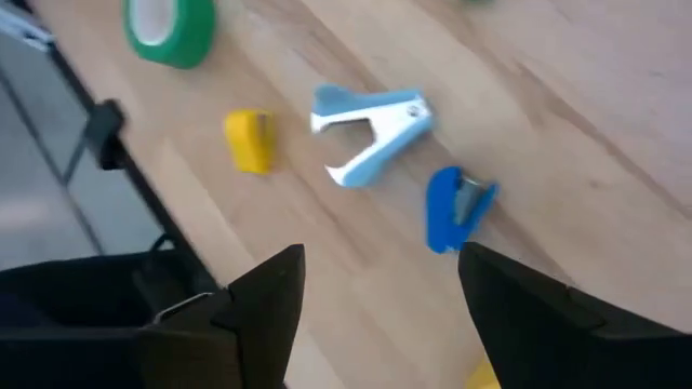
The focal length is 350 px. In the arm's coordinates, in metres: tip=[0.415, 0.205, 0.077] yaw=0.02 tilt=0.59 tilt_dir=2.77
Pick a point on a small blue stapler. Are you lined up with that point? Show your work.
Small blue stapler: pixel (456, 205)
Going straight down, the gripper lands at: (437, 223)
Gap right in the image ≈ 0.007 m
Gap up in the image ≈ 0.008 m
Image right, in the arm's axes = (cos(yaw), sin(yaw)) = (cos(0.02), sin(0.02)) = (1.000, 0.020)
Image up, in the arm's axes = (-sin(yaw), cos(yaw)) = (-0.020, 1.000)
Move = gap right * image right + gap up * image up = 0.007 * (1.000, 0.020) + 0.008 * (-0.020, 1.000) = (0.007, 0.008) m
Target = tip + move = (0.415, 0.205) + (0.007, 0.008) = (0.422, 0.213) m
Length of the move = sqrt(0.007^2 + 0.008^2) = 0.011 m
Lined up (within 0.02 m)? 0.011 < 0.02, so yes
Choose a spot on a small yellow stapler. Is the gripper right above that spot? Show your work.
Small yellow stapler: pixel (250, 138)
Going straight down, the gripper lands at: (437, 223)
Gap right in the image ≈ -0.110 m
Gap up in the image ≈ 0.038 m
Image right, in the arm's axes = (cos(yaw), sin(yaw)) = (cos(0.02), sin(0.02)) = (1.000, 0.020)
Image up, in the arm's axes = (-sin(yaw), cos(yaw)) = (-0.020, 1.000)
Move = gap right * image right + gap up * image up = -0.110 * (1.000, 0.020) + 0.038 * (-0.020, 1.000) = (-0.111, 0.036) m
Target = tip + move = (0.415, 0.205) + (-0.111, 0.036) = (0.304, 0.241) m
Length of the move = sqrt((-0.111)^2 + 0.036^2) = 0.117 m
Lined up (within 0.02 m)? 0.117 >= 0.02, so no
